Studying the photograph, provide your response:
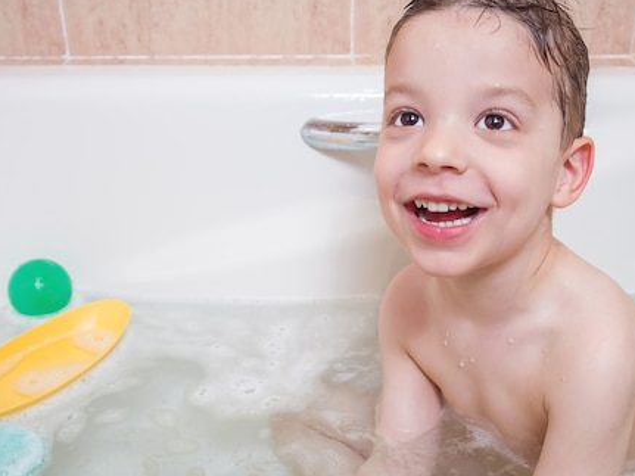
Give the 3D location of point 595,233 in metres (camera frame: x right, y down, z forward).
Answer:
(0.37, -0.01, 1.18)

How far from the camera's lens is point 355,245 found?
1197 millimetres

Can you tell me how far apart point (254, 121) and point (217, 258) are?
197 millimetres

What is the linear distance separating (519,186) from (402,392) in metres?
0.30

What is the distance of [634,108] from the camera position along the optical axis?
3.79 ft

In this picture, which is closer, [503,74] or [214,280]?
[503,74]

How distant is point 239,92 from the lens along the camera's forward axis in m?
1.17

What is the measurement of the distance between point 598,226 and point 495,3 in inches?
22.3

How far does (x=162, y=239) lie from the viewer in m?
1.23

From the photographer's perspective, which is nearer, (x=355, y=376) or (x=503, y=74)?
(x=503, y=74)

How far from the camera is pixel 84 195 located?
1.21m

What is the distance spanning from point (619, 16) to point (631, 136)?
0.74 feet

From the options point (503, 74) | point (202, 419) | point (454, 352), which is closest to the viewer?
point (503, 74)

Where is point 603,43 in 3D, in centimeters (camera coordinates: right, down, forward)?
(42, -28, 129)

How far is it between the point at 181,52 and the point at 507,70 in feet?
2.41

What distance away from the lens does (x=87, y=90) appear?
1181 millimetres

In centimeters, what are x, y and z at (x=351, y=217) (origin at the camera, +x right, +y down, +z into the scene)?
(5, -3, 119)

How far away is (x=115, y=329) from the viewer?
3.86 ft

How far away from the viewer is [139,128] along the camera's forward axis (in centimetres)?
118

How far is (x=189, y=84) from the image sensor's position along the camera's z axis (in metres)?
1.18

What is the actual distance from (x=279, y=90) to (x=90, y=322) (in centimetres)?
39

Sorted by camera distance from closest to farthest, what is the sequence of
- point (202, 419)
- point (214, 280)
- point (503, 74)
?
point (503, 74), point (202, 419), point (214, 280)

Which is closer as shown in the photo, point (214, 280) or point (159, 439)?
point (159, 439)
